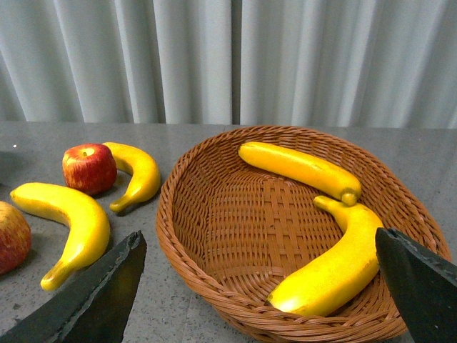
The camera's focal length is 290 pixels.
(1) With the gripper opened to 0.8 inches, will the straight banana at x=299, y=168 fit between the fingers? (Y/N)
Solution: N.
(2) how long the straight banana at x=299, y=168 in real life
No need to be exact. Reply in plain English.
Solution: It's about 7 inches long.
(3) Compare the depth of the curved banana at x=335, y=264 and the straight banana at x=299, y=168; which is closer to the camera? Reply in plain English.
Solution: Should be the curved banana.
